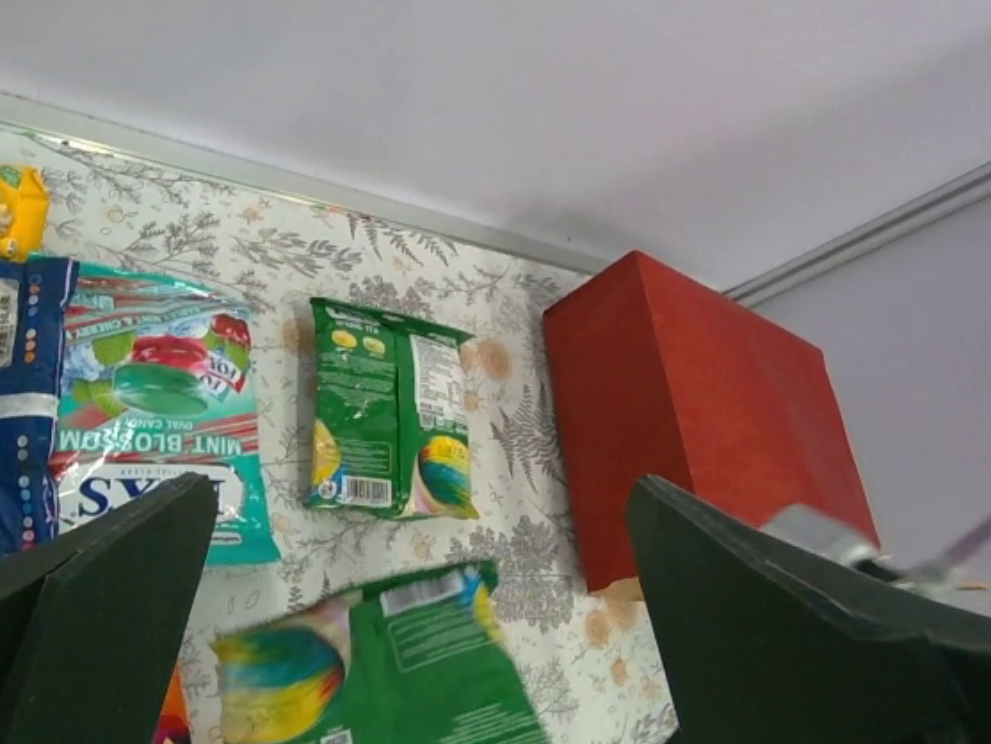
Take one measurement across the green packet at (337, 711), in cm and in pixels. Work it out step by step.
Physical size ≈ 12.1 cm
Edges: (223, 726), (521, 689)
Apparent size = √((521 − 223)² + (726 − 689)²) = 300 px
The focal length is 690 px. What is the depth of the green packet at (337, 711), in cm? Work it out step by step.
Depth = focal length × physical size / apparent size = 690 × 12.1 / 300 = 27.8 cm
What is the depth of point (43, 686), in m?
0.085
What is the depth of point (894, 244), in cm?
83.7
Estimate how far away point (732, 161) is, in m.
0.650
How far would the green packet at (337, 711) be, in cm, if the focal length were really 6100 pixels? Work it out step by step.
Depth = focal length × physical size / apparent size = 6100 × 12.1 / 300 = 246.0 cm
